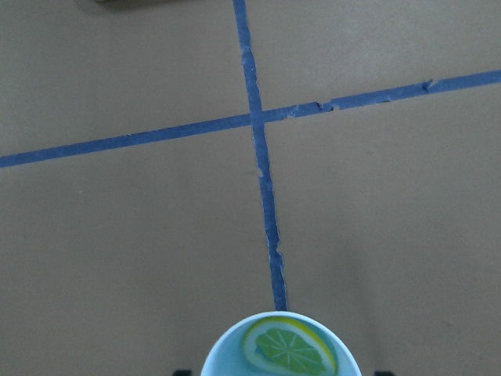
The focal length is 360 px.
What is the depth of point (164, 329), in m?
0.263
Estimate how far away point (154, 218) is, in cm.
28.0
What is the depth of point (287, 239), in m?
0.263
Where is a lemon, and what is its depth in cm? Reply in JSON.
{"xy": [280, 345], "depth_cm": 21.7}
